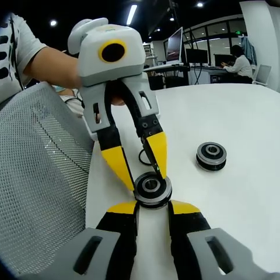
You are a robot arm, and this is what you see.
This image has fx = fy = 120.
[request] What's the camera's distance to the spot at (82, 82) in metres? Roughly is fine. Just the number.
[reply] 0.12
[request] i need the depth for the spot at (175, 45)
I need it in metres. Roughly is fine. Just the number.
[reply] 0.60
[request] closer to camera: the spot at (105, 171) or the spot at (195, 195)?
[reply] spot at (195, 195)
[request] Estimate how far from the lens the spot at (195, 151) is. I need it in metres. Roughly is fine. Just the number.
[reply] 0.18
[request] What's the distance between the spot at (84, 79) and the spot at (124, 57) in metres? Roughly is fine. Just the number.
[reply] 0.05
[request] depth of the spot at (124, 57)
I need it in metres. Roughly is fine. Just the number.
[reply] 0.11
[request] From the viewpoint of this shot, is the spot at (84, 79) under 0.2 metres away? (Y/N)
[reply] Y
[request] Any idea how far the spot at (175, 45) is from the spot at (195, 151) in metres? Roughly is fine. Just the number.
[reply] 0.77
